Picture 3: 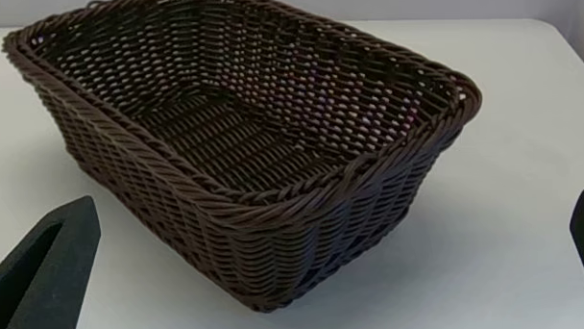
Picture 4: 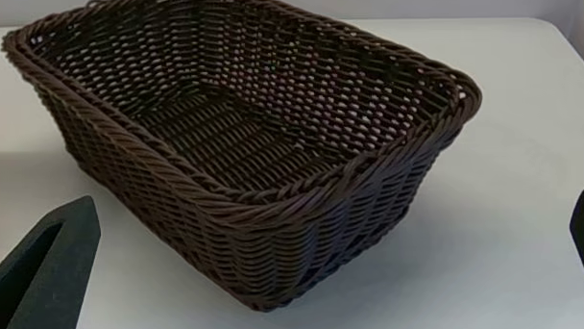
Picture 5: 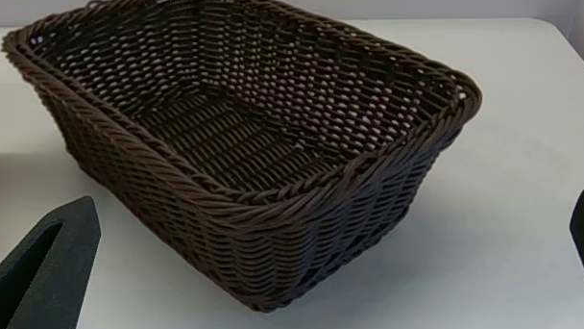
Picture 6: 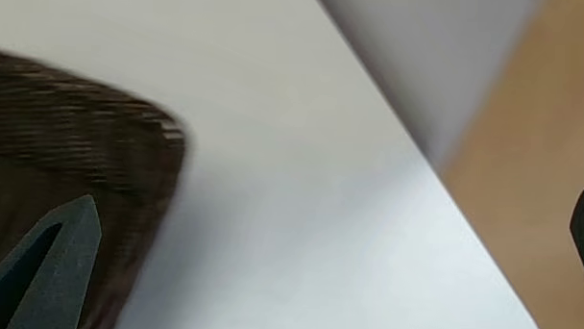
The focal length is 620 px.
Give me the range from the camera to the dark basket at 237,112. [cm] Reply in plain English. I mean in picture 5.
In camera coordinates, the dark basket at 237,112 has a depth of 52.8 cm.

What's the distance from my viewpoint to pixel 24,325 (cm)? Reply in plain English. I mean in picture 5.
Along the camera's viewing axis, pixel 24,325 is 8.5 cm out.

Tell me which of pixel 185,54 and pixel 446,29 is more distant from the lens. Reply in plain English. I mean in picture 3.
Given pixel 185,54 and pixel 446,29, the farther one from the lens is pixel 446,29.

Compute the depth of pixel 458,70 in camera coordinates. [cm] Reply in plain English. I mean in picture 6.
Along the camera's viewing axis, pixel 458,70 is 50.2 cm out.

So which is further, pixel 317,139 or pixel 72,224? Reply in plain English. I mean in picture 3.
Of the two, pixel 317,139 and pixel 72,224, the farther is pixel 317,139.

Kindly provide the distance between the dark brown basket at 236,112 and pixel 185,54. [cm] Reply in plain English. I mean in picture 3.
Taking depth into account, the dark brown basket at 236,112 and pixel 185,54 are 6.9 cm apart.

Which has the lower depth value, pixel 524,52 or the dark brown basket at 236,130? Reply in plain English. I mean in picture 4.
Comparing how far pixel 524,52 and the dark brown basket at 236,130 are from the camera, the nearer is the dark brown basket at 236,130.

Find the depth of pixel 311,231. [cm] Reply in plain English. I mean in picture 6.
The distance from the camera to pixel 311,231 comes out to 49.3 cm.

